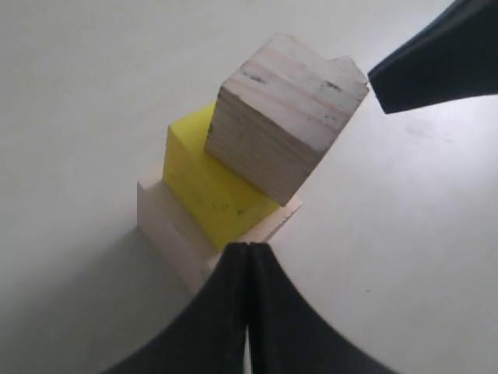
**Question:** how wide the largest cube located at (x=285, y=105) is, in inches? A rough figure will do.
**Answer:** 2 in wide.

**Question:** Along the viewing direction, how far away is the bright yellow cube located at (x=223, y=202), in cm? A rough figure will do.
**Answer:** I'd say 19 cm.

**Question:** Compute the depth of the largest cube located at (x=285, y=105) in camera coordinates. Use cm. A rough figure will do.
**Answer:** That's 15 cm.

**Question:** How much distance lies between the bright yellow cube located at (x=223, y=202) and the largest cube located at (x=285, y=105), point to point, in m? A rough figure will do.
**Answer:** Around 0.06 m, point to point.

